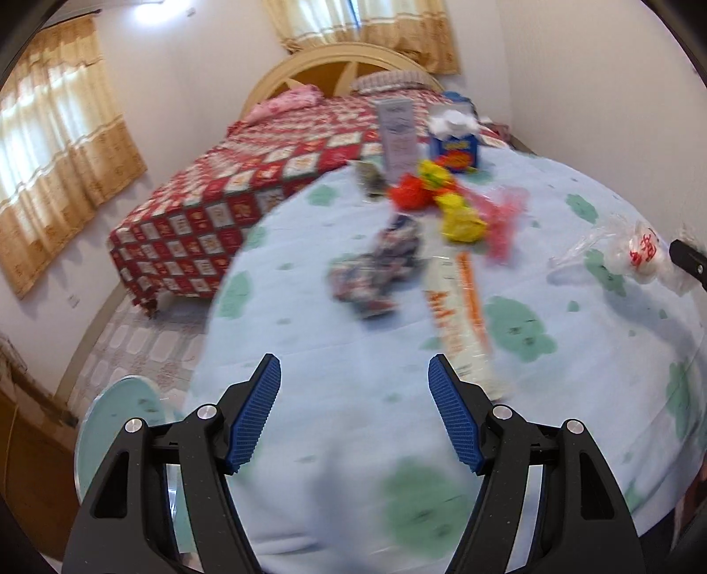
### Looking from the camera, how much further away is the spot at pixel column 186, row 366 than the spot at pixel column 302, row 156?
38.2 cm.

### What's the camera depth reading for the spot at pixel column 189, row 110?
199.0 cm.

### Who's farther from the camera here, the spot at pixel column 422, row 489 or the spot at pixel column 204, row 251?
The spot at pixel column 204, row 251.

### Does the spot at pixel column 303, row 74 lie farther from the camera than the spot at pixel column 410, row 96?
Yes.

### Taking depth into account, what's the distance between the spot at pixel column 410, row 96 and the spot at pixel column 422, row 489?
171.1 cm.

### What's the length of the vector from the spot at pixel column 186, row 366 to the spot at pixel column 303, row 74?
244.2 cm.

